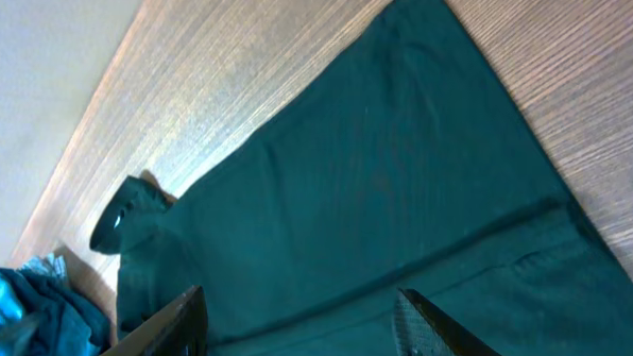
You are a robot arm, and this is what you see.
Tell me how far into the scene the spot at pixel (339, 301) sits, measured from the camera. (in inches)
12.1 in
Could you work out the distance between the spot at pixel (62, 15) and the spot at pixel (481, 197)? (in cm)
49.2 cm
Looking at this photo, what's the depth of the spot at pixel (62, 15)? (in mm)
398 mm
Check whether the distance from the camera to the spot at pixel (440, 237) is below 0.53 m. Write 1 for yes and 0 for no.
1
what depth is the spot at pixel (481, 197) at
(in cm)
24.0 cm
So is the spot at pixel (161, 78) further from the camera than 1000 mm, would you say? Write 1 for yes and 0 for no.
0
